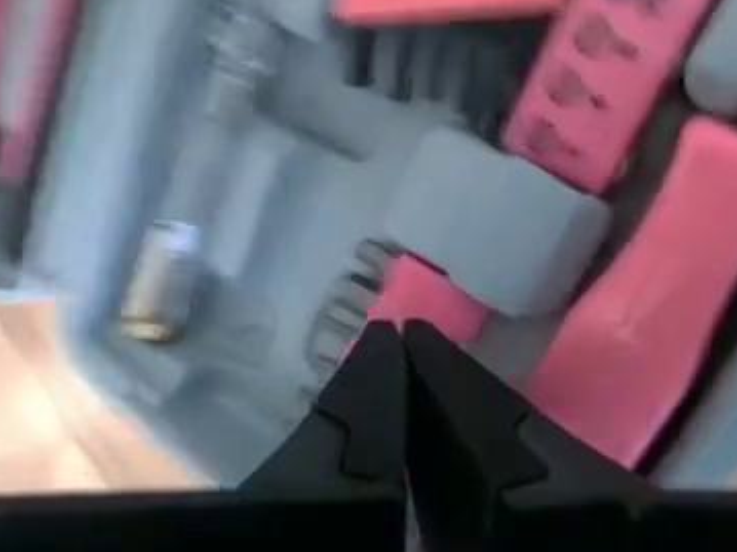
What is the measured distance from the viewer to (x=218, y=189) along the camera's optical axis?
13.4cm

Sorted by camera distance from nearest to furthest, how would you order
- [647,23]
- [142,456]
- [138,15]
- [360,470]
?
1. [360,470]
2. [647,23]
3. [138,15]
4. [142,456]

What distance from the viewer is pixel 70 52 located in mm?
133

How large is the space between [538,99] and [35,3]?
0.107m

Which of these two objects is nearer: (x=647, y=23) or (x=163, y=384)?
(x=647, y=23)

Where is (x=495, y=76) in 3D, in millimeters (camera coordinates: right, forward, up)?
(20, 107, 32)

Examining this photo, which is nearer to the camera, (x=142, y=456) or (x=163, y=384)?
(x=163, y=384)

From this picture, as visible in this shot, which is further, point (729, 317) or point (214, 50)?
point (214, 50)

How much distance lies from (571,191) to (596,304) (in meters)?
0.017

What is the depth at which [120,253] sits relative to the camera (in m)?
0.137

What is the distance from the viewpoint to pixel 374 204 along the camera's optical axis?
122 millimetres

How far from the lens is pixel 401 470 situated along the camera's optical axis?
2.52 inches

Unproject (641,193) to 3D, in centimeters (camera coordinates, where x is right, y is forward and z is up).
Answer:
(4.0, 9.9, 1.2)

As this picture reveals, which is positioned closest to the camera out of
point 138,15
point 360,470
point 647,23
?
point 360,470

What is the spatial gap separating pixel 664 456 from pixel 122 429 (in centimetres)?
13.5

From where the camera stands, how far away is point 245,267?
136mm

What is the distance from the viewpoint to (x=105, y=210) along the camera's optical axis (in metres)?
0.132

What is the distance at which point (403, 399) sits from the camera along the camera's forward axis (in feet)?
0.261

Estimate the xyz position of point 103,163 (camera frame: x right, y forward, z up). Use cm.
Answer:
(-5.3, 13.0, 2.3)

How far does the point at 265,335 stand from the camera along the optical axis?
0.451ft

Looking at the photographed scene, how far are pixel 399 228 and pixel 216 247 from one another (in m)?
0.045

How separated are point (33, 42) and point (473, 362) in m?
0.115

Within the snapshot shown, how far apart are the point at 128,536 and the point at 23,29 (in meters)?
0.137
